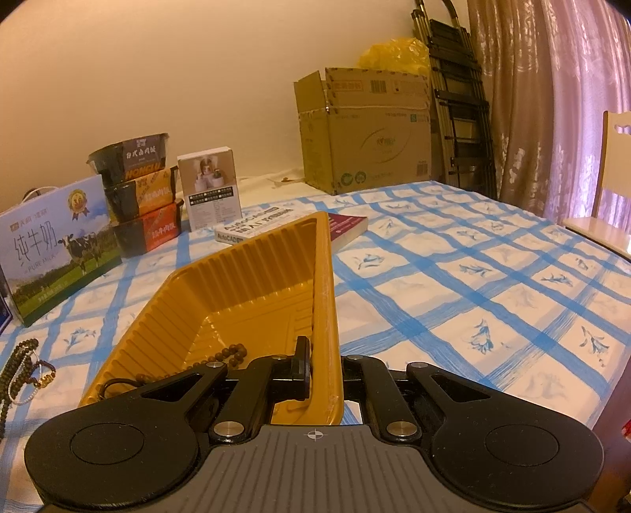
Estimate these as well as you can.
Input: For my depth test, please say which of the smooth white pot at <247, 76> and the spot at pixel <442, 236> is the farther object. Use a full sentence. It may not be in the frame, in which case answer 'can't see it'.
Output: can't see it
